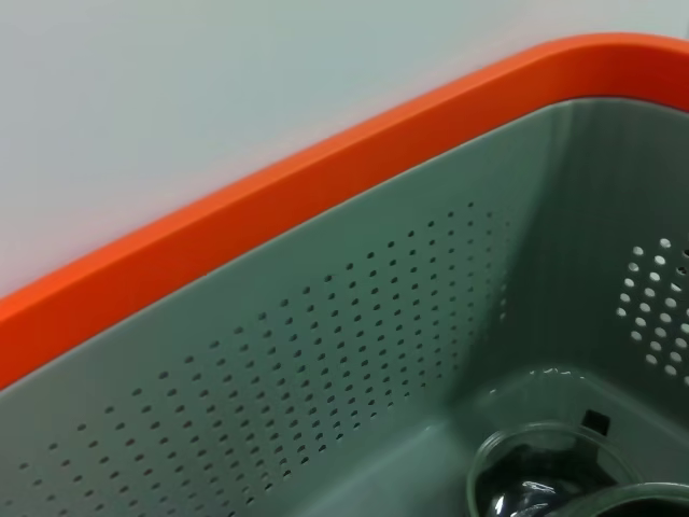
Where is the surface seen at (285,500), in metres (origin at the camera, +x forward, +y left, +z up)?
(0.316, 0.025, -0.114)

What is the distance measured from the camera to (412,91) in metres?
0.24

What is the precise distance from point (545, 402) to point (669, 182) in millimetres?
139

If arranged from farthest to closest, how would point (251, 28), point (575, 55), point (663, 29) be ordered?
1. point (663, 29)
2. point (575, 55)
3. point (251, 28)

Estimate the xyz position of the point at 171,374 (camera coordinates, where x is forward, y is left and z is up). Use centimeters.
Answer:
(23.1, 5.8, -3.9)

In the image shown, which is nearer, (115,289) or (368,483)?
(115,289)

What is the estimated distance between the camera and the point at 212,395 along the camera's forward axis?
0.816ft

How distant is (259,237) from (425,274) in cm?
9.1

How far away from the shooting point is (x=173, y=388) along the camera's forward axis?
23.5cm

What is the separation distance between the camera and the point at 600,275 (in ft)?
1.04

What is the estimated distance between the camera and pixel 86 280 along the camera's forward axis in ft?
0.63

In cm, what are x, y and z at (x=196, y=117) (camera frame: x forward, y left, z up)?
(20.3, 4.3, 4.5)

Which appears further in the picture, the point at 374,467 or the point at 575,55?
the point at 374,467

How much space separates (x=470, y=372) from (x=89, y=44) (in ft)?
0.82

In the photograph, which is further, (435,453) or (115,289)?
(435,453)

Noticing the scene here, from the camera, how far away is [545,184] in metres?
0.29

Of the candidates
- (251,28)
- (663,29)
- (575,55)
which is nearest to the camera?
(251,28)

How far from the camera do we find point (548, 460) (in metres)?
0.32

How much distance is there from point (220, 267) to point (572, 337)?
0.21 m

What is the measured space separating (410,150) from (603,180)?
0.10m

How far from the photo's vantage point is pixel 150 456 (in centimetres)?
24.5

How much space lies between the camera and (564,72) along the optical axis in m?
0.26

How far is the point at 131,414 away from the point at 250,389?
0.158 ft
